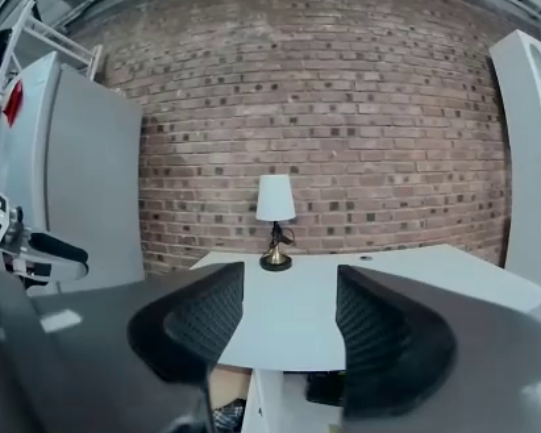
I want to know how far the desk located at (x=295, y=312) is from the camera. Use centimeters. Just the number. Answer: 54.9
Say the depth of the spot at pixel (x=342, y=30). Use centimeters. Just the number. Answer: 70.0
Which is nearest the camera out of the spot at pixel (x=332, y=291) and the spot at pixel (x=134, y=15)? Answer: spot at pixel (x=332, y=291)
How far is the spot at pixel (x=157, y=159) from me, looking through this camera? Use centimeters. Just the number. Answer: 96.8
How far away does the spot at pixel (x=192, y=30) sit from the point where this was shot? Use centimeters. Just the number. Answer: 79.9
